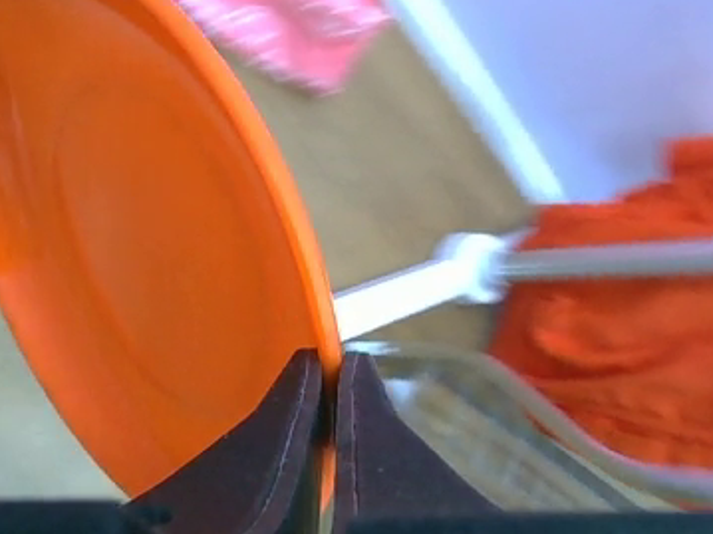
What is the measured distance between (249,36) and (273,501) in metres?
0.457

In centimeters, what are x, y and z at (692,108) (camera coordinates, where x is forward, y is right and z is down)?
(60.3, 26.3, -12.4)

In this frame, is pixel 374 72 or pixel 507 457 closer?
pixel 374 72

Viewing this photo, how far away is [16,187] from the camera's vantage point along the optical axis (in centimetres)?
20.4

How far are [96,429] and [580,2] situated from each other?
50.4 centimetres

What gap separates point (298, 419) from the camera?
106mm

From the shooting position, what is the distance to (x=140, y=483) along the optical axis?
199 mm

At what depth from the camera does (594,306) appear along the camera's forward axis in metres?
0.558

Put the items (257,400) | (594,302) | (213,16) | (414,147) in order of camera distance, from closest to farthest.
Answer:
(257,400), (213,16), (594,302), (414,147)

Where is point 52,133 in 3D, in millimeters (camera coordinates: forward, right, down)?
(187, -73, -32)

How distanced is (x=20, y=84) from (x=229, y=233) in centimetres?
6.7

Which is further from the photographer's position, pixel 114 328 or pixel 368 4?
pixel 368 4

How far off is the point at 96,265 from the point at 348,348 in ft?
1.100

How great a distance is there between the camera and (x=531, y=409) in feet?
1.283

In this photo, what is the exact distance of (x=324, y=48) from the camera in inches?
19.87

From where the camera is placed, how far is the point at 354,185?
57.3 cm

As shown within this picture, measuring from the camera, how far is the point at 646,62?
0.593 meters

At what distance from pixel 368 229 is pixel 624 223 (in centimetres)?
18.8

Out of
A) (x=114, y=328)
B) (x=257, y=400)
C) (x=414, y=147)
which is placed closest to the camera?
(x=257, y=400)

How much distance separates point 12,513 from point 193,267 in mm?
141

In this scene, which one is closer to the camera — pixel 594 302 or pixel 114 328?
pixel 114 328

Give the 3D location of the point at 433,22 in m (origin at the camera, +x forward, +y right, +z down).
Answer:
(0.642, 0.064, -0.202)

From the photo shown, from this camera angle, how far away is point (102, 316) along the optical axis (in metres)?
0.204
